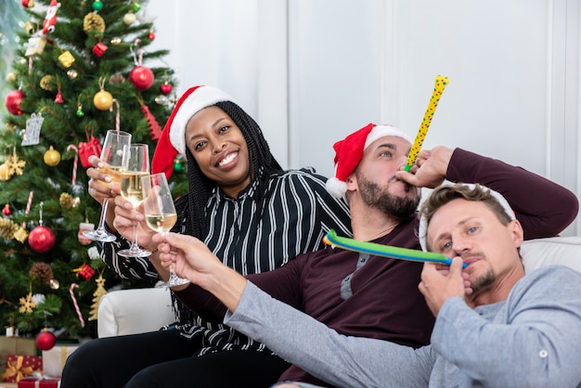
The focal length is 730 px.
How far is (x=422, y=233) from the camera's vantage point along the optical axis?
5.58ft

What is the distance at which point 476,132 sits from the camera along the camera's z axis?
2438mm

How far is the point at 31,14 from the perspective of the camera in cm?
366

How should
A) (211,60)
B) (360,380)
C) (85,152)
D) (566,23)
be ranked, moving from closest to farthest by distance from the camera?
(360,380) → (566,23) → (85,152) → (211,60)

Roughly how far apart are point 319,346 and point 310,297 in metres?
0.42

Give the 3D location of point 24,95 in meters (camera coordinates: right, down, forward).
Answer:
(-1.34, -0.50, 3.67)

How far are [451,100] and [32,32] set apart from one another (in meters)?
2.26

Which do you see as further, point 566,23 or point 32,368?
point 32,368

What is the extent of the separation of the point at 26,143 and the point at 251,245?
173 centimetres

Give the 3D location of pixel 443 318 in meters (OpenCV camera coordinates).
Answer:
(0.27, 0.22, 1.31)

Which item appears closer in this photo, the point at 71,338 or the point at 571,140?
the point at 571,140

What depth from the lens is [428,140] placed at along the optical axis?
104 inches

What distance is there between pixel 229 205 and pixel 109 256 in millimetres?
430

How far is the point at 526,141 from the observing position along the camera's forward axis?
2271 mm

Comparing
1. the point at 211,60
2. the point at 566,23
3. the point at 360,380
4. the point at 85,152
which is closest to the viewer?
the point at 360,380

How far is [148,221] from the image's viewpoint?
5.69ft

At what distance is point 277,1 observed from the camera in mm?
3543

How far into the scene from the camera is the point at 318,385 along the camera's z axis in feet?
5.49

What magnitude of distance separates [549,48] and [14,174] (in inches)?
103

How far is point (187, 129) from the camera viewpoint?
253 cm

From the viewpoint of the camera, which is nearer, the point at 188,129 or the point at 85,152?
the point at 188,129

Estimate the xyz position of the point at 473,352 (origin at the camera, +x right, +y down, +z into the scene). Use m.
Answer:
(0.31, 0.27, 1.24)

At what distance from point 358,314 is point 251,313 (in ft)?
1.19
